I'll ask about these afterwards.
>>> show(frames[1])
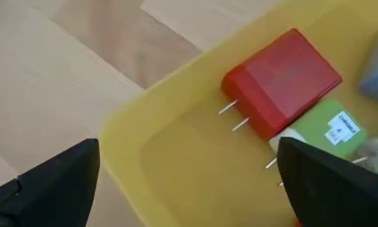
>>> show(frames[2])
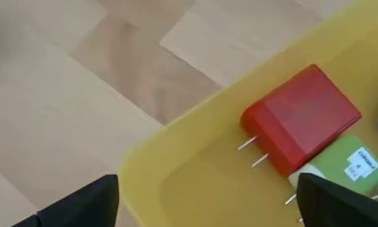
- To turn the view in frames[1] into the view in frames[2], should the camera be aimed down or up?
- Up
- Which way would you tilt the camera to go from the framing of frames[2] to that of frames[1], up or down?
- Down
